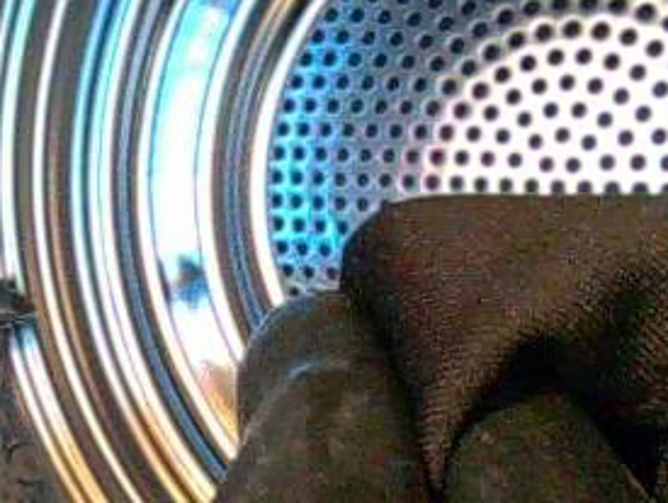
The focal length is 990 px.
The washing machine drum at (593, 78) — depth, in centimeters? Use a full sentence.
Relative to the camera, the washing machine drum at (593, 78) sits at a depth of 51.9 cm.
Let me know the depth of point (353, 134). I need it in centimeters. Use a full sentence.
Point (353, 134) lies at roughly 56.0 cm from the camera.
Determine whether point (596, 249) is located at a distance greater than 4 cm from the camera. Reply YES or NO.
YES.
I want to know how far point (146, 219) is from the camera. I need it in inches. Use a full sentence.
The range from the camera to point (146, 219) is 22.0 in.
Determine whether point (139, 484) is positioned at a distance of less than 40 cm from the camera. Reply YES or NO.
NO.
